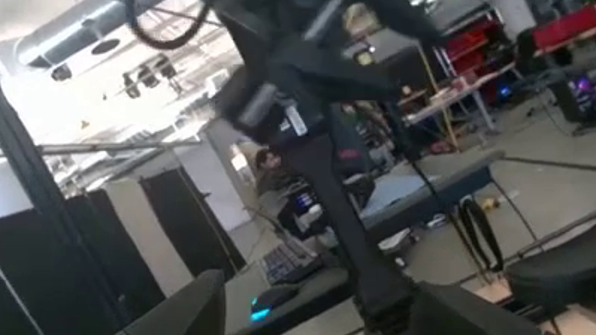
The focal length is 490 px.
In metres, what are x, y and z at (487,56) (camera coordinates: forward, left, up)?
(5.007, -1.870, 1.093)

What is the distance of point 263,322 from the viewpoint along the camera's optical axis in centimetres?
106.1

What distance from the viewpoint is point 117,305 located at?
68.8 centimetres

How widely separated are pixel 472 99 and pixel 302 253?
14.261 ft

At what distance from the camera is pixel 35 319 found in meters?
2.78

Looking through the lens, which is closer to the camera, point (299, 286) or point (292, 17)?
point (292, 17)

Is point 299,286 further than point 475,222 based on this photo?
No

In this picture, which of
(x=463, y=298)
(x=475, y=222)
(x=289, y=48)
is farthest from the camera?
(x=475, y=222)

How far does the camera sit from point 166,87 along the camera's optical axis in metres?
4.54

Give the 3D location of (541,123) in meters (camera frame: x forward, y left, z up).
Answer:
(5.408, -2.609, 0.463)

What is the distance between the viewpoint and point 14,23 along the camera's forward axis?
344.6cm

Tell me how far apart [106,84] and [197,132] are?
93.9cm

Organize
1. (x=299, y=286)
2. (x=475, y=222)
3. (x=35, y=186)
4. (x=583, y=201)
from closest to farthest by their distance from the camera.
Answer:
(x=35, y=186) → (x=299, y=286) → (x=475, y=222) → (x=583, y=201)

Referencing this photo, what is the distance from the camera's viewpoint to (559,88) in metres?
4.92

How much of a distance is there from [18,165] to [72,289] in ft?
9.53

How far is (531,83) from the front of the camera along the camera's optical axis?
5.09 m

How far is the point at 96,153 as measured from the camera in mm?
4425

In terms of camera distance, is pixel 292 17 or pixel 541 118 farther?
pixel 541 118

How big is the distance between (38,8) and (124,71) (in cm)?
106.9

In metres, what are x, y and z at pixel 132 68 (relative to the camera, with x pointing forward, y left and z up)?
(4.459, 1.537, 0.913)

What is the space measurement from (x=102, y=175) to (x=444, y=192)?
3989mm

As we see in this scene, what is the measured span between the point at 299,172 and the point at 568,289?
32.3 centimetres

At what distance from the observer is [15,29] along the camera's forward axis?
3.51 metres
